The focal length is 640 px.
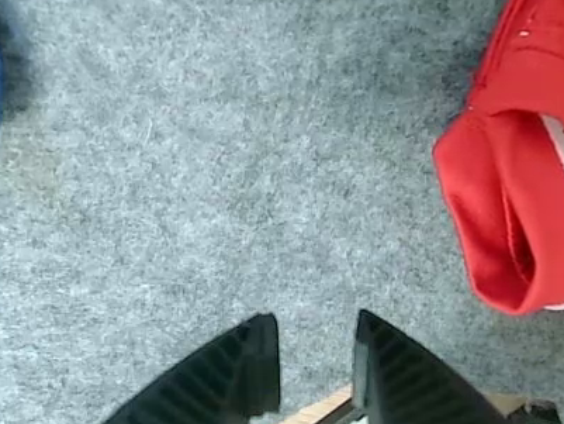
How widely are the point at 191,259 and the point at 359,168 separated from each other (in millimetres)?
47

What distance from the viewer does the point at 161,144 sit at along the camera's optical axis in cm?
14.3

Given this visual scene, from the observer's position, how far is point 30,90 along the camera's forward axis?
0.135 m

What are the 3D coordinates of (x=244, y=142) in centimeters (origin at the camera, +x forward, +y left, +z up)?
(14.4, 0.8, 1.5)

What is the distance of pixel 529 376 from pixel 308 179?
0.097m

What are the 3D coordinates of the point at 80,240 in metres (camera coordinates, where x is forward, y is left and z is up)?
(0.154, 0.048, -0.007)

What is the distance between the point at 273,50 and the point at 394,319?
8.1 centimetres

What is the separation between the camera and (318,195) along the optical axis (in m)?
0.152

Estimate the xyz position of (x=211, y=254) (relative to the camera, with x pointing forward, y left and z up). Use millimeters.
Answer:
(159, 17, -10)

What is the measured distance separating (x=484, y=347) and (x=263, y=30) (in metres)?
0.110

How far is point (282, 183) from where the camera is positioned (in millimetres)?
150

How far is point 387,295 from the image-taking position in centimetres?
16.9

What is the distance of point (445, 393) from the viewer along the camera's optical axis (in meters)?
0.098

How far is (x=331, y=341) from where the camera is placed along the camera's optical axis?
177mm

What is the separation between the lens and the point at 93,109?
0.452 feet

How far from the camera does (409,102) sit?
0.141 metres

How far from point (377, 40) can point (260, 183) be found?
0.042m

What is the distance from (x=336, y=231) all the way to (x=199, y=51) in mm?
55
